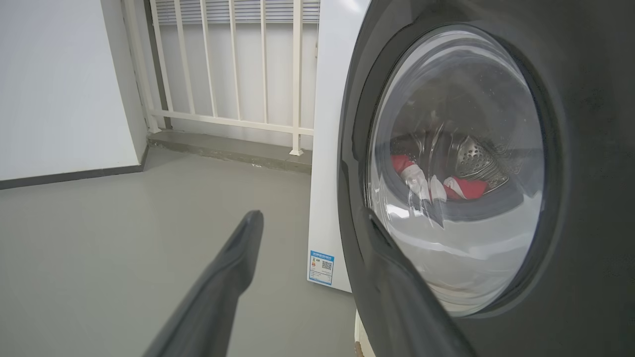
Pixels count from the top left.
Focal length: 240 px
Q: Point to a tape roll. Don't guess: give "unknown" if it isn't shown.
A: unknown
Q: Camera-to-surface at (129, 201) range? Report lengths in inches. Roughly is fine.
A: 35 inches
Q: Are the camera and the white railing separated by more than 25 inches? (yes/no)
Don't guess: give "unknown" if it isn't shown.
A: yes
Q: For the log: distance between the surface at (272, 159) and the surface at (341, 186)? Report lengths in inches. Roughly is fine.
A: 32 inches
Q: Is a white wall visible? (yes/no)
A: yes
